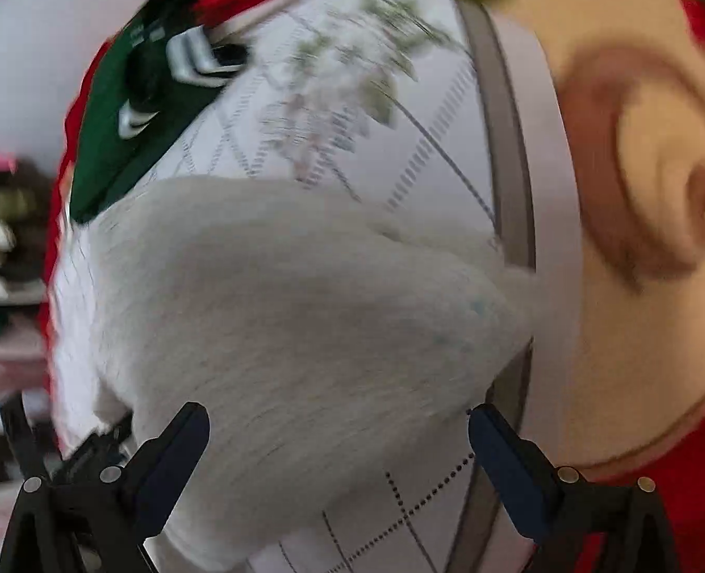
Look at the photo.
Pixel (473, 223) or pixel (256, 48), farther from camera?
pixel (256, 48)
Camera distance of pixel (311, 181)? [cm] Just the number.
19.5
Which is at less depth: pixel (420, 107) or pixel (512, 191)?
pixel (512, 191)
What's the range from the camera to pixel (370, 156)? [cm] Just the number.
17.6
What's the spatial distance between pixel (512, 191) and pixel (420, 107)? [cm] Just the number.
7.3
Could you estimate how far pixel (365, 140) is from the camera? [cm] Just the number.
17.8
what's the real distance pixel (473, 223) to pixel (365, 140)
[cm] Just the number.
8.2
